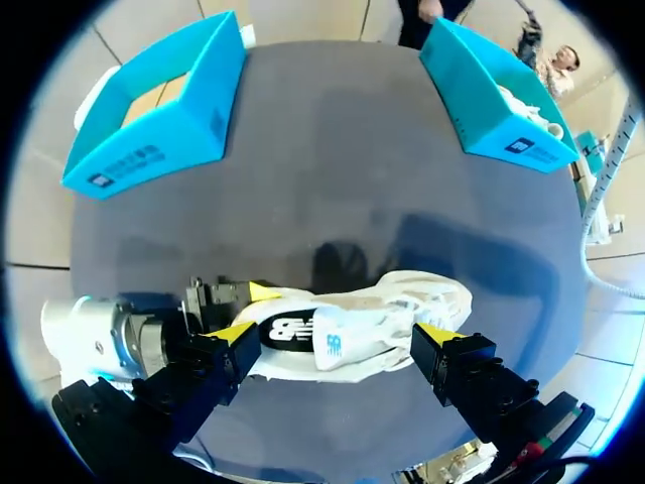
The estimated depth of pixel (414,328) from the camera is 0.10 m.
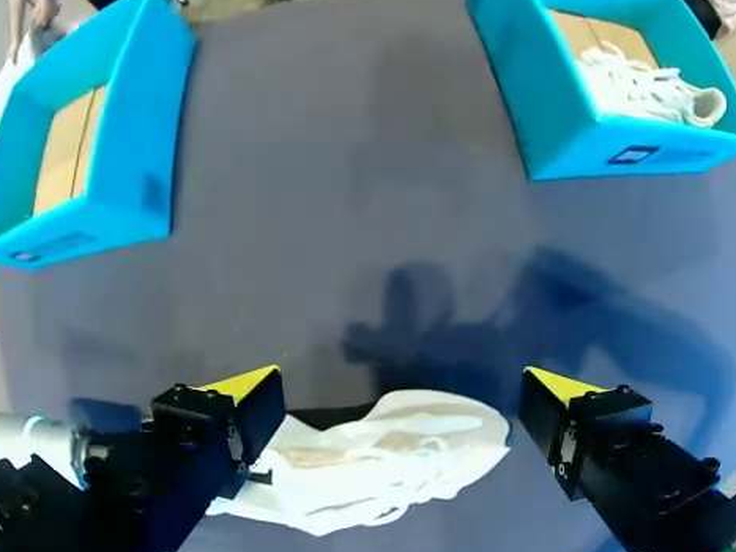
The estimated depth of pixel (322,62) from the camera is 0.34 m.
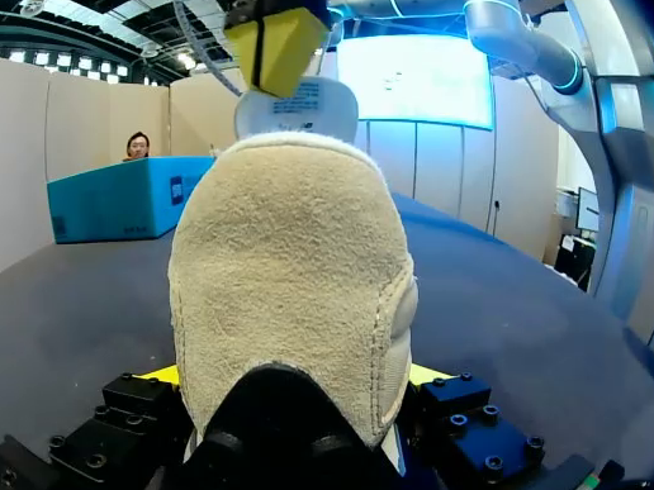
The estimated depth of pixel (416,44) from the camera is 1.33 m.
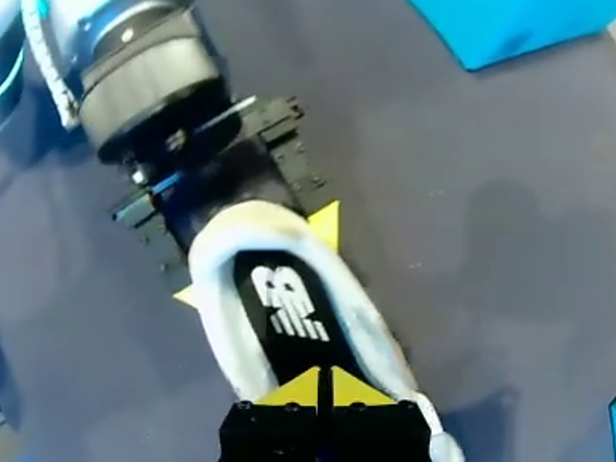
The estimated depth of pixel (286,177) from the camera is 0.20 m.
